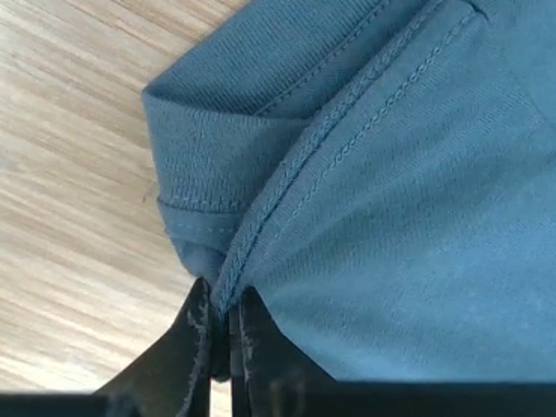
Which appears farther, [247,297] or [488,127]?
[488,127]

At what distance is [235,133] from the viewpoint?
5.82 inches

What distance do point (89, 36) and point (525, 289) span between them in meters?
0.142

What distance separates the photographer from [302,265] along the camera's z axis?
157mm

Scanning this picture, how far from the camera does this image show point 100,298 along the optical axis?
0.531ft

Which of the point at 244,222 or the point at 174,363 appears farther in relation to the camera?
the point at 244,222

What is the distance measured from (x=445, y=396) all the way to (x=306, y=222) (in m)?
0.118

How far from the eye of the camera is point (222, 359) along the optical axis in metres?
0.128

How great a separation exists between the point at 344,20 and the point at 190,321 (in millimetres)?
81

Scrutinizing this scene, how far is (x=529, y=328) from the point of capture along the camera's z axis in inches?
7.44

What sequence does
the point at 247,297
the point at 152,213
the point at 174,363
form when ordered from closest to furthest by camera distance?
1. the point at 174,363
2. the point at 247,297
3. the point at 152,213

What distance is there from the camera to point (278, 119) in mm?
148

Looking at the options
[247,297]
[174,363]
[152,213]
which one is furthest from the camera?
[152,213]

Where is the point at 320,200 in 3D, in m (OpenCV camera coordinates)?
(0.010, -0.002, 0.152)

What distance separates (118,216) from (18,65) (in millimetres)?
44

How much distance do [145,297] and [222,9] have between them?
7.9 centimetres

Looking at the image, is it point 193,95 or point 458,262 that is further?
point 458,262

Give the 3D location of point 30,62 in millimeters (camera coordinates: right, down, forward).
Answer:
(-59, -35, 137)

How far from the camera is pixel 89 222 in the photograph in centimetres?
15.3

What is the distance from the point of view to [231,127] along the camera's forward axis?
0.147m

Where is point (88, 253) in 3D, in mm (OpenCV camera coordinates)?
(-51, 12, 156)

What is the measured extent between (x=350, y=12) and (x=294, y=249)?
0.060 meters

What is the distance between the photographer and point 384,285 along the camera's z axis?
6.56 inches
